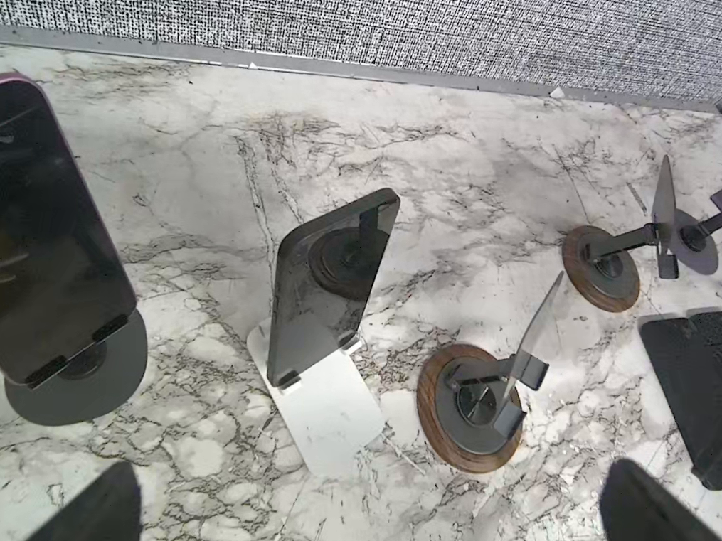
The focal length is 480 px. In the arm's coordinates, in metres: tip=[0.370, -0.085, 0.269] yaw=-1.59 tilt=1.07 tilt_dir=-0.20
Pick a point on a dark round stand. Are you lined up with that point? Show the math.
Dark round stand: at (95, 384)
Spot straight below the gripper: (234, 532)
Error right in the picture ≈ -0.101 m
Error up in the picture ≈ 0.077 m
Picture right, in the arm's axes = (cos(yaw), sin(yaw)) = (cos(-1.59), sin(-1.59)) = (-0.019, -1.000)
Picture up, in the arm's axes = (-sin(yaw), cos(yaw)) = (1.000, -0.019)
Move = error right × picture right + error up × picture up = -0.101 × (-0.019, -1.000) + 0.077 × (1.000, -0.019) = (0.079, 0.100) m
Goal = tip + move = (0.370, -0.085) + (0.079, 0.100) = (0.449, 0.015) m
Distance to move = √(0.079² + 0.100²) = 0.127 m
Lined up (within 0.02 m)? 0.127 ≥ 0.02, so no
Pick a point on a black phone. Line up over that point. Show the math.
Black phone: at (332, 251)
Spot straight below the gripper: (234, 532)
Error right in the picture ≈ 0.017 m
Error up in the picture ≈ 0.107 m
Picture right, in the arm's axes = (cos(yaw), sin(yaw)) = (cos(-1.59), sin(-1.59)) = (-0.019, -1.000)
Picture up, in the arm's axes = (-sin(yaw), cos(yaw)) = (1.000, -0.019)
Move = error right × picture right + error up × picture up = 0.017 × (-0.019, -1.000) + 0.107 × (1.000, -0.019) = (0.107, -0.019) m
Goal = tip + move = (0.370, -0.085) + (0.107, -0.019) = (0.477, -0.104) m
Distance to move = √(0.107² + (-0.019)²) = 0.109 m
Lined up already (within 0.02 m)? 0.109 ≥ 0.02, so no
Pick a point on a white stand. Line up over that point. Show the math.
White stand: at (328, 405)
Spot straight below the gripper: (234, 532)
Error right in the picture ≈ 0.057 m
Error up in the picture ≈ 0.074 m
Picture right, in the arm's axes = (cos(yaw), sin(yaw)) = (cos(-1.59), sin(-1.59)) = (-0.019, -1.000)
Picture up, in the arm's axes = (-sin(yaw), cos(yaw)) = (1.000, -0.019)
Move = error right × picture right + error up × picture up = 0.057 × (-0.019, -1.000) + 0.074 × (1.000, -0.019) = (0.073, -0.058) m
Goal = tip + move = (0.370, -0.085) + (0.073, -0.058) = (0.443, -0.143) m
Distance to move = √(0.073² + (-0.058)²) = 0.093 m
Lined up already (within 0.02 m)? 0.093 ≥ 0.02, so no
